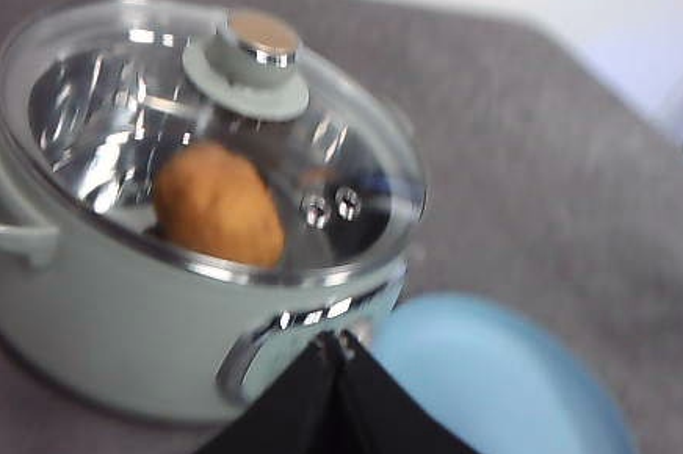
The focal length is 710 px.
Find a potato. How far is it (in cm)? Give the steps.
Pixel: (220, 205)
Edges: (155, 182), (280, 219)
Span in the image = √((280 - 155)² + (219 - 182)²) = 130 px
Physical span ≈ 7.6 cm
Depth = focal length · physical span / span in the image = 710 · 7.6 / 130 = 41.5 cm
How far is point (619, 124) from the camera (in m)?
1.01
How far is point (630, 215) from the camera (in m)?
0.81
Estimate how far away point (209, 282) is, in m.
0.30
